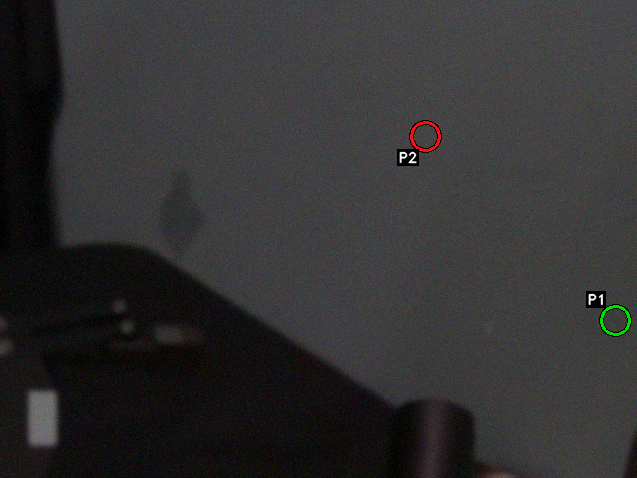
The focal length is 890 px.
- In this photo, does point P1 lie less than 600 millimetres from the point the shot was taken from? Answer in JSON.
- {"answer": true}
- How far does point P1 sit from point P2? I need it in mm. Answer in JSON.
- {"answer_mm": 157}
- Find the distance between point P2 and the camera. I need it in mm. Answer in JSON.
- {"answer_mm": 514}
